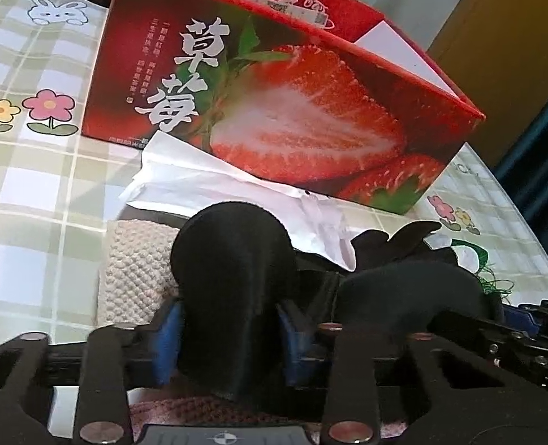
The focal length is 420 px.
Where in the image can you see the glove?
(234, 261)

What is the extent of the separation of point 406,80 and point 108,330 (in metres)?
0.275

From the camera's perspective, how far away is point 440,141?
345mm

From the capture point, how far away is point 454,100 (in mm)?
314

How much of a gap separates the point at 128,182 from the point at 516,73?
86.3 cm

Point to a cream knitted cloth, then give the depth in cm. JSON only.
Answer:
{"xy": [138, 272], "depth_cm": 17.5}

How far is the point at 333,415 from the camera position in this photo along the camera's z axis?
0.068 metres

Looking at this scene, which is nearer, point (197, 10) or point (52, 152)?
point (197, 10)

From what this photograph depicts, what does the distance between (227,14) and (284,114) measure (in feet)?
0.287

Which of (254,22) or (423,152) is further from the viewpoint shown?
(423,152)

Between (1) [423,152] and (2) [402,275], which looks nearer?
(2) [402,275]

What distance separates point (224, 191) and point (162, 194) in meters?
0.049

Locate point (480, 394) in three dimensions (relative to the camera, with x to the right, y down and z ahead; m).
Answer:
(0.040, 0.032, 0.069)

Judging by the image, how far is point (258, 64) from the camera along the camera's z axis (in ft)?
0.867

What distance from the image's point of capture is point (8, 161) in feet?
0.764

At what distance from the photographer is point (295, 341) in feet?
0.360

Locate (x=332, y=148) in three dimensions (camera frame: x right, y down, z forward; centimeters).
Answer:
(4.7, -5.8, 33.1)

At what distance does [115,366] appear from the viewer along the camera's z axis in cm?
8.0

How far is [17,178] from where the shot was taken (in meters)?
0.228
